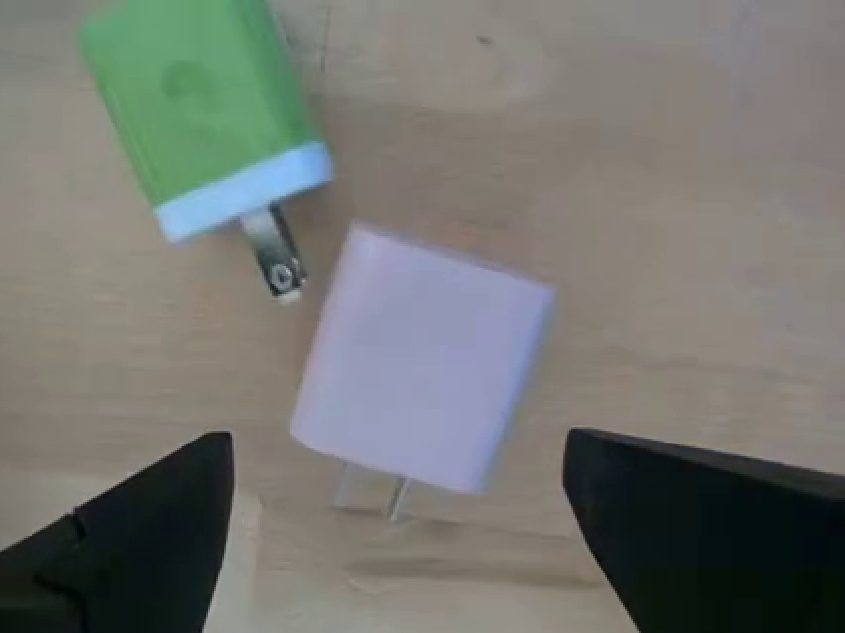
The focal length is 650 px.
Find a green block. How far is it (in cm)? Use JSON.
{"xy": [201, 104], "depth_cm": 10.5}
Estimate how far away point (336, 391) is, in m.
0.123
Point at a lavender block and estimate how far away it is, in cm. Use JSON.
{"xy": [427, 379], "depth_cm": 12.0}
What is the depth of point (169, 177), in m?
0.108
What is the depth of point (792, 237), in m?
0.137
